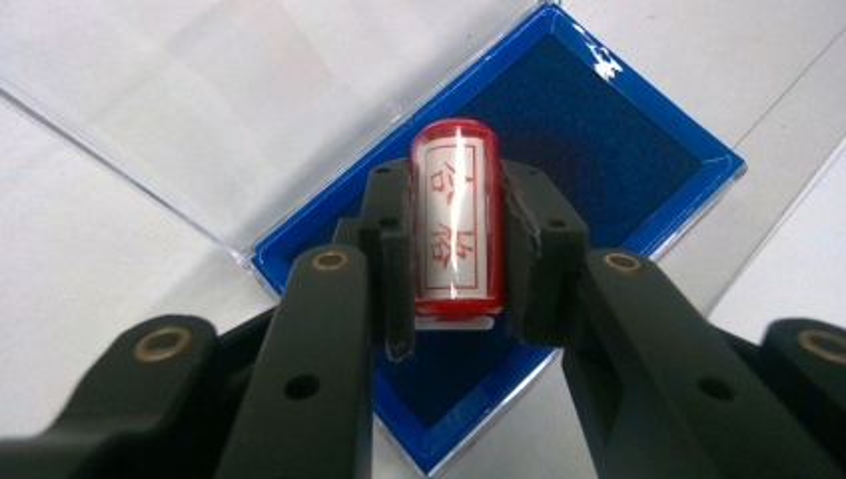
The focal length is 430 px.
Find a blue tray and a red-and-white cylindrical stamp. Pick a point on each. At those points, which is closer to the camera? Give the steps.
Blue tray: at (583, 122), depth ≈ 13.9 cm
Red-and-white cylindrical stamp: at (455, 202), depth ≈ 10.0 cm
Comparison: 10.0 < 13.9
Closer to the camera: red-and-white cylindrical stamp
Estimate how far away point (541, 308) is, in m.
0.09
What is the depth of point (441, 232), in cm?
10.0
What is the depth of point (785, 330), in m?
0.07
